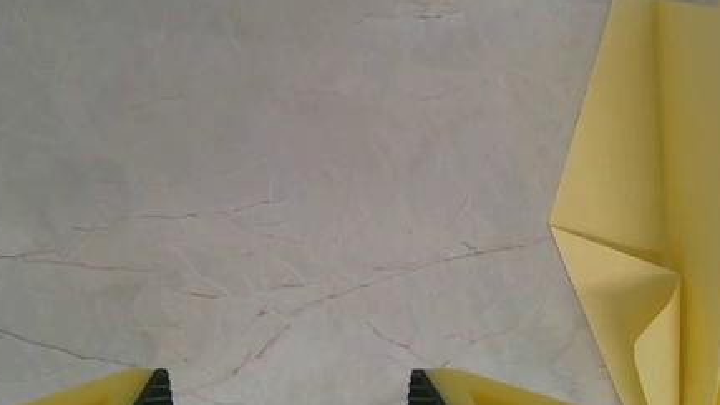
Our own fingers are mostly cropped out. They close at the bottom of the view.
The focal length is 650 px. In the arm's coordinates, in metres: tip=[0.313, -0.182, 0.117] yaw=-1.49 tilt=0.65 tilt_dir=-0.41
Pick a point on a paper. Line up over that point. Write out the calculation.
Paper: pixel (689, 211)
Where the gripper would land: (170, 316)
Gap right in the image: about 0.182 m
Gap up in the image: about 0.030 m
Image right, in the arm's axes = (cos(yaw), sin(yaw)) = (cos(-1.49), sin(-1.49)) = (0.081, -0.997)
Image up, in the arm's axes = (-sin(yaw), cos(yaw)) = (0.997, 0.081)
Move = gap right * image right + gap up * image up = 0.182 * (0.081, -0.997) + 0.030 * (0.997, 0.081) = (0.045, -0.179) m
Goal = tip + move = (0.313, -0.182) + (0.045, -0.179) = (0.358, -0.361) m
Distance to move = sqrt(0.045^2 + (-0.179)^2) = 0.185 m
Already lined up (within 0.02 m)? 0.185 >= 0.02, so no
